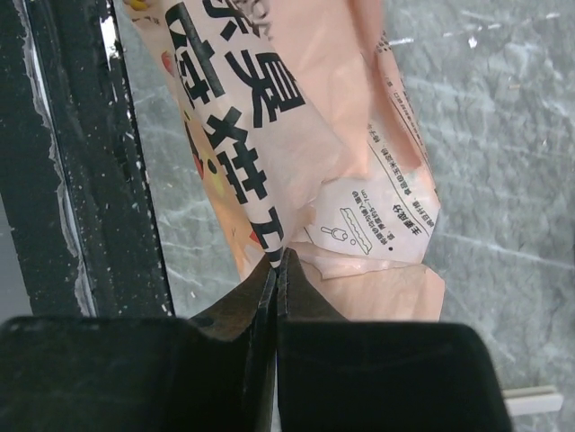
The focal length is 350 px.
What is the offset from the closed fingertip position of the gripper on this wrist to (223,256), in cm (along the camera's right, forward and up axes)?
(-5.0, 13.0, -1.5)

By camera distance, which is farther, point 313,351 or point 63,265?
point 63,265

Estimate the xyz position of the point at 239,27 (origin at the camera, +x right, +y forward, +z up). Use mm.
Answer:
(-16, 106, 56)

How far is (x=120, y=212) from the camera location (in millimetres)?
277

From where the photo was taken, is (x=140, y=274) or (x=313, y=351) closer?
(x=313, y=351)

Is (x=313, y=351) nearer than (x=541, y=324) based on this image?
Yes

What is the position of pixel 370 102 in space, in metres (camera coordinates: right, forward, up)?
(0.036, 0.164, 0.052)

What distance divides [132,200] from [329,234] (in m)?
0.191

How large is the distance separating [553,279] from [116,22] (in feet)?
1.262

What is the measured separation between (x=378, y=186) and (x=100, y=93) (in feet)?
0.744

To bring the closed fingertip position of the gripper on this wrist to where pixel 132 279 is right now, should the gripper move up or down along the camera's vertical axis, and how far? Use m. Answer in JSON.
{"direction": "down", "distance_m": 0.034}

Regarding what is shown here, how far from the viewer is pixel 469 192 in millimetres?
265

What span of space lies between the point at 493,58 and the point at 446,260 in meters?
0.151

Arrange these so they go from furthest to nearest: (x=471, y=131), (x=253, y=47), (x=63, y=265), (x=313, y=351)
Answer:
1. (x=63, y=265)
2. (x=471, y=131)
3. (x=253, y=47)
4. (x=313, y=351)

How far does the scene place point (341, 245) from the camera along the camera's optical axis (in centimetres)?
15.0

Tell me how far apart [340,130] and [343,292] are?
7.0 centimetres

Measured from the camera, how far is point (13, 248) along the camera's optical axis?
283 millimetres

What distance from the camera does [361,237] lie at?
0.155m

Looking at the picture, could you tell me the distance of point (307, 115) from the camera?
0.117 m

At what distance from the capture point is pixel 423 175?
0.174 metres

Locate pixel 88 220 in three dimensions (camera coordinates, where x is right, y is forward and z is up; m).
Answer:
(-0.163, 0.279, -0.006)

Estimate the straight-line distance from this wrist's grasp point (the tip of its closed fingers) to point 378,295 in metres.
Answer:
0.042

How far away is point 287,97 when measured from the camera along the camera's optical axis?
112mm

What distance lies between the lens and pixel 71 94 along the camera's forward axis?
26.7cm

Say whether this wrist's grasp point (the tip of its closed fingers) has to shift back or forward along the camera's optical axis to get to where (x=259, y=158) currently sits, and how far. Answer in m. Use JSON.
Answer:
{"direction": "back", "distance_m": 0.045}

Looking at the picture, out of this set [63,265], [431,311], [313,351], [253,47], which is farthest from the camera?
[63,265]

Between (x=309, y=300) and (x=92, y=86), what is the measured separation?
26.3 centimetres
